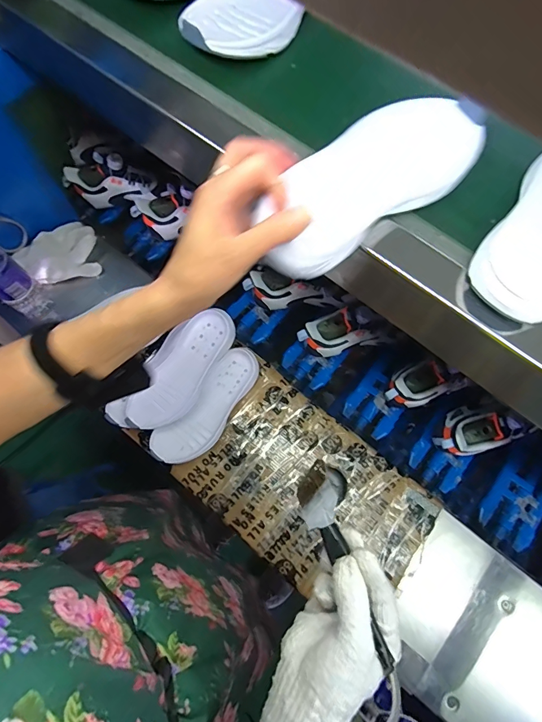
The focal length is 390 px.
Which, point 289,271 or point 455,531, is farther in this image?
point 455,531

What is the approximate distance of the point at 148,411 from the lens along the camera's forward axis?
631mm

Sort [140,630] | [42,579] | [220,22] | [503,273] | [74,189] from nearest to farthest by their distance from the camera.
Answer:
[42,579] → [503,273] → [140,630] → [220,22] → [74,189]

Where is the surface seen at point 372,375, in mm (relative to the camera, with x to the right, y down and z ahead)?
(187, 28, 726)

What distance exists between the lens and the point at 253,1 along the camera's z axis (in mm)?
399

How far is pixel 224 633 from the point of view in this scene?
1.378 feet

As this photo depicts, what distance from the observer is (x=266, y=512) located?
2.020ft

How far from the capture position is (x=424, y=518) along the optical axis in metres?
0.618

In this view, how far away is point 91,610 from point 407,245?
602 millimetres

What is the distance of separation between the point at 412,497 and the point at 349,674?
1.248 feet

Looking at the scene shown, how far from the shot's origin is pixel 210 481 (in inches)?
24.84

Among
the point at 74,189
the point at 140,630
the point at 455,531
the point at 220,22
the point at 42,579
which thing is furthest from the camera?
the point at 74,189

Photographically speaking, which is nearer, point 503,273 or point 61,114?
point 503,273

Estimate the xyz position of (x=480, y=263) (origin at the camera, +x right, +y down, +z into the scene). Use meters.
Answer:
(0.167, -0.078, 0.314)

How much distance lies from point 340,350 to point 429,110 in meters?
0.407

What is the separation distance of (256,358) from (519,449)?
489 millimetres

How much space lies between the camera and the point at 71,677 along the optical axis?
20.7cm

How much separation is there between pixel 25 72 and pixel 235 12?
334mm

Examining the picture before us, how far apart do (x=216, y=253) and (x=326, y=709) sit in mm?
333

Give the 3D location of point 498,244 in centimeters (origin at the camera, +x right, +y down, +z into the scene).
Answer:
(18.2, -9.3, 31.4)

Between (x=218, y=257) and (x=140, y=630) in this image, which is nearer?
(x=218, y=257)

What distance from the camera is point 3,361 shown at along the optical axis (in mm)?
313

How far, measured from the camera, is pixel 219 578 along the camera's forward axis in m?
0.512
